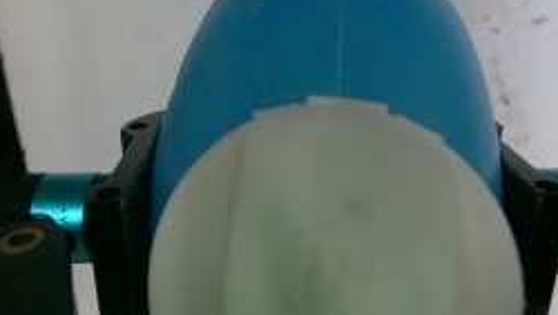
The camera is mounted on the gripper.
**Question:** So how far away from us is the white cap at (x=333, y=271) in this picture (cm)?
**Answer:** Approx. 5.6 cm

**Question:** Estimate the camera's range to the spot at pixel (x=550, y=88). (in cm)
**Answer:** Approx. 26.0 cm

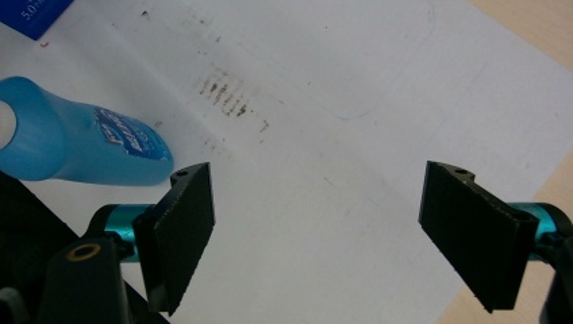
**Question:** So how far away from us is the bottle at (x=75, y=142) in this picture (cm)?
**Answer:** Approx. 20.2 cm

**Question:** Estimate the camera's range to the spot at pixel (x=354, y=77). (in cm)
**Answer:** Approx. 34.4 cm

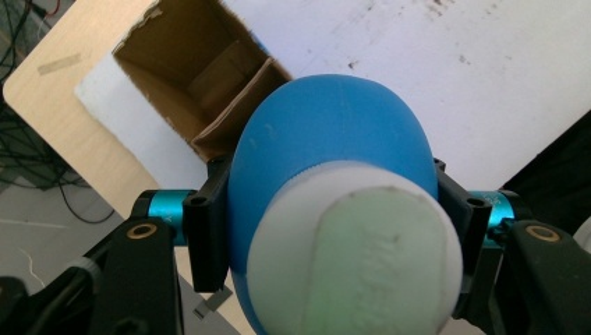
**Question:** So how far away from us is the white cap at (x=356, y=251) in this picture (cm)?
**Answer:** Approx. 5.4 cm

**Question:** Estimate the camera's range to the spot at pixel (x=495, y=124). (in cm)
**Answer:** Approx. 39.9 cm

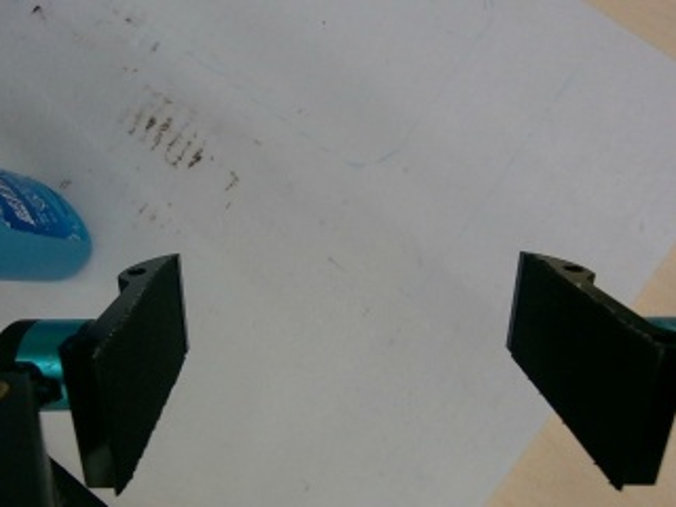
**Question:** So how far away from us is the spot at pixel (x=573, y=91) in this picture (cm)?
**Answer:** Approx. 35.2 cm

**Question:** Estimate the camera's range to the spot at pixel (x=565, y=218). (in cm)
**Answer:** Approx. 34.3 cm

